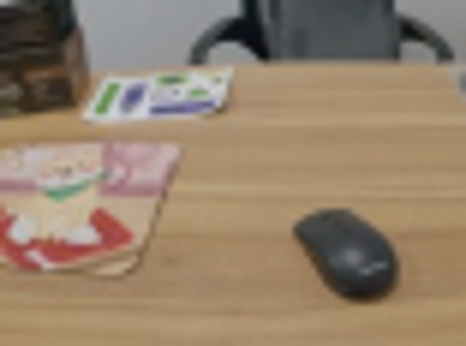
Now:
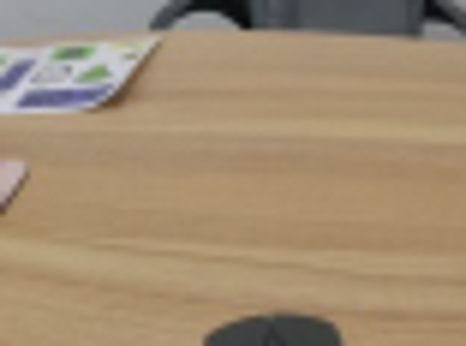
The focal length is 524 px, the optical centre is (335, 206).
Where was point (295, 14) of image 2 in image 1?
[302, 43]
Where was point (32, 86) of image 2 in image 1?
[154, 102]
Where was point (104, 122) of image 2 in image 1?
[217, 122]
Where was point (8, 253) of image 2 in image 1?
[189, 189]
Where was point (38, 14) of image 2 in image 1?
hidden
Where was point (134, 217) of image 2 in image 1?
[259, 167]
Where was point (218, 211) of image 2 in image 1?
[303, 162]
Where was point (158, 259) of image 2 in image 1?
[278, 184]
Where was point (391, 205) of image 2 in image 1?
[391, 156]
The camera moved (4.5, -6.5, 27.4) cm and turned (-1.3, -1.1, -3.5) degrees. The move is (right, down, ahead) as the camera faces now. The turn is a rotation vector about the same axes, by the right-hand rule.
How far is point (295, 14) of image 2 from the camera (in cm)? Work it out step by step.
In image 1: (302, 43)
Lens distortion: too large to triangulate
Depth by eye ≈ 95.1 cm
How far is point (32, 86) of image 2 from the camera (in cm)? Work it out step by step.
In image 1: (154, 102)
Lens distortion: too large to triangulate
Depth by eye ≈ 39.3 cm
